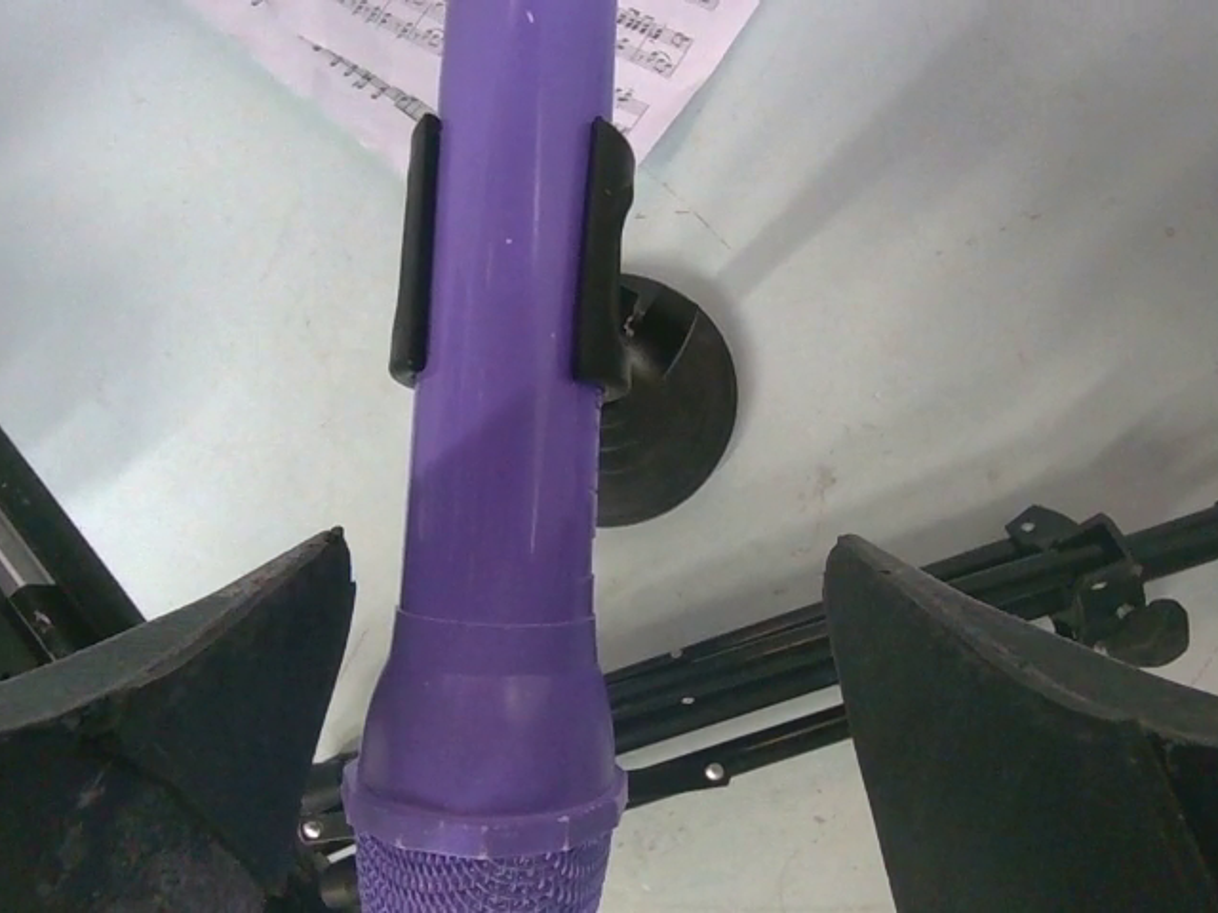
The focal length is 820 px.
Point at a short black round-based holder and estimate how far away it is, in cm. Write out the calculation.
Position in the image: (668, 423)
Endpoints: (654, 516), (685, 297)
Size in pixels = sqrt((685 - 654)^2 + (516 - 297)^2) = 221 px
Actual size ≈ 9.5 cm
Distance from the camera = focal length * actual size / size in pixels = 820 * 9.5 / 221 = 35.2 cm
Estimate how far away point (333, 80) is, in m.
0.399
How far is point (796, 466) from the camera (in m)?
0.354
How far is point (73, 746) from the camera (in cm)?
6.9
